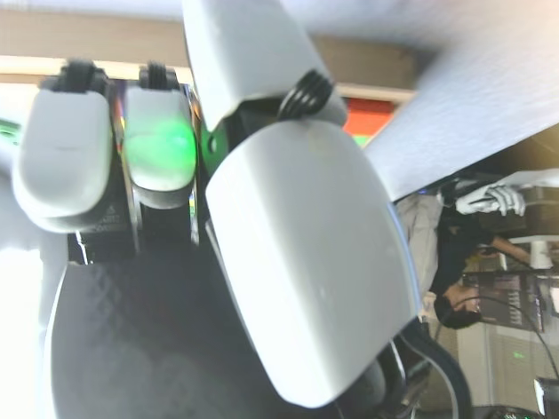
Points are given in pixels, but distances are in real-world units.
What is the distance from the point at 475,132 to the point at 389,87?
181mm

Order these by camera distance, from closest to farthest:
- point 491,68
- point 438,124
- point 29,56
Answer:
point 29,56
point 491,68
point 438,124

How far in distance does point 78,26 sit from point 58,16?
1.2cm

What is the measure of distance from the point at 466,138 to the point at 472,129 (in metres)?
0.022

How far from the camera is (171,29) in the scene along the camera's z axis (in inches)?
6.02

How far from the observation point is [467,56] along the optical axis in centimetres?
18.1

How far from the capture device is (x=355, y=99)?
18.0 centimetres

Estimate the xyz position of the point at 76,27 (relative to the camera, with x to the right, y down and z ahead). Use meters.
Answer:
(-0.105, -0.095, 0.144)

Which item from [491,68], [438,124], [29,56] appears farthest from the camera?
[438,124]

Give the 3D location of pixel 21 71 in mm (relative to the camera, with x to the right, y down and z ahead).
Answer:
(-139, -75, 147)

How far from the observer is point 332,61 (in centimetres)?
16.6

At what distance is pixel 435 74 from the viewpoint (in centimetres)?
19.9

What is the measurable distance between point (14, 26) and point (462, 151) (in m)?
0.407

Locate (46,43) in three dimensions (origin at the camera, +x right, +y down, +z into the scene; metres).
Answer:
(-0.119, -0.085, 0.141)

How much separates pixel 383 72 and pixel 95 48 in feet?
0.524

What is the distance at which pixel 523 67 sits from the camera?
7.46 inches

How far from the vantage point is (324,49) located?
0.166 metres

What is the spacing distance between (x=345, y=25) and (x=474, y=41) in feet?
0.270

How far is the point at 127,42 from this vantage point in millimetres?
149

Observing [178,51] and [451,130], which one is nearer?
[178,51]

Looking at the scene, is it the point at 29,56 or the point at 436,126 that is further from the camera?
the point at 436,126

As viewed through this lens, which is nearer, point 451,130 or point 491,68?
point 491,68

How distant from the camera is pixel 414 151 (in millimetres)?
336
